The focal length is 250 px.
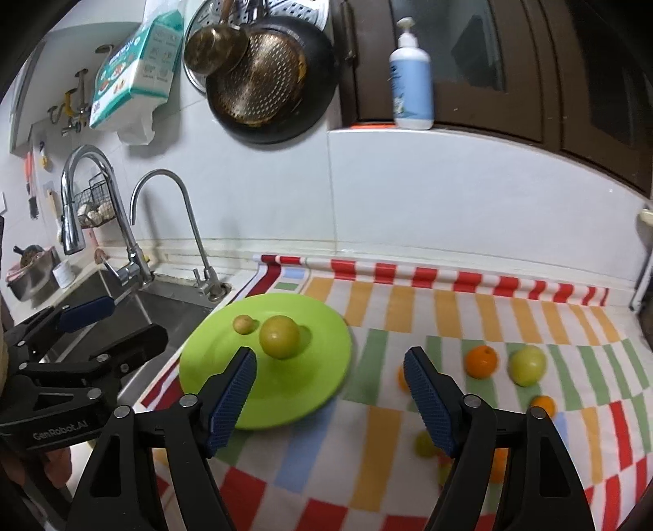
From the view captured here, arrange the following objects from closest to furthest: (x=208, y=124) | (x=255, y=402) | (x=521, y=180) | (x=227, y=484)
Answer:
(x=227, y=484)
(x=255, y=402)
(x=521, y=180)
(x=208, y=124)

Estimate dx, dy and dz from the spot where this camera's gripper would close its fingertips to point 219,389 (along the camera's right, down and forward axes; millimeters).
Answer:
(-42, 4, -48)

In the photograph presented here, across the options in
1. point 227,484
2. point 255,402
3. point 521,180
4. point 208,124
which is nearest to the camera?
point 227,484

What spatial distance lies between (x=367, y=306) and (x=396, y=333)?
0.068m

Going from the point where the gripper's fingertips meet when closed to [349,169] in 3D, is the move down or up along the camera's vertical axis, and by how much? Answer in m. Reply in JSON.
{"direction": "up", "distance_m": 0.205}

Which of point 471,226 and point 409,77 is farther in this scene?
point 471,226

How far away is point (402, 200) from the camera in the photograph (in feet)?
1.164

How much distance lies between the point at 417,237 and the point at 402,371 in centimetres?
21.4

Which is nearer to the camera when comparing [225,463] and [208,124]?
[225,463]

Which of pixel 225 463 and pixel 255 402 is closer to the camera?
pixel 225 463

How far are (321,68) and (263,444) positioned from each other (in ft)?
1.474

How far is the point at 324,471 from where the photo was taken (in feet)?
0.583

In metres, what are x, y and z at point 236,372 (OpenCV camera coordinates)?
(-0.038, 0.037, 0.093)

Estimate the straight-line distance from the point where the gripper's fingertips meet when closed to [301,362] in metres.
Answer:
0.170

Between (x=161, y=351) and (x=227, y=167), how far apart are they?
15.32 inches

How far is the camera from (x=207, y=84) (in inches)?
11.02

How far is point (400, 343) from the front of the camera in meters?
0.303

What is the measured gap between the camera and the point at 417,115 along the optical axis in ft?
0.932

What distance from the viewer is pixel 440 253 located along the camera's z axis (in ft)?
1.247

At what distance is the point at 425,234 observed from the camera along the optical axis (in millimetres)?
373

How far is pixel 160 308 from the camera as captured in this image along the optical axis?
1.442 feet

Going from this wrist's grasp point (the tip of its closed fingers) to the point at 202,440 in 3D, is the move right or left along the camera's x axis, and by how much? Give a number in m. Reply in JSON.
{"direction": "left", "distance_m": 0.041}

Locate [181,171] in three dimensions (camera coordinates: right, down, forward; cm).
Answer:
(-31.7, -23.4, 43.0)

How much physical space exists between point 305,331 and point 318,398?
0.112 metres

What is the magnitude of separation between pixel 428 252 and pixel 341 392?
26.0 cm

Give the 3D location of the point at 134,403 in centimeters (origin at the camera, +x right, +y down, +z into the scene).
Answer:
(-27.5, 17.2, 24.1)

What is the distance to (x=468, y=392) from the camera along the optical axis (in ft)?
0.750
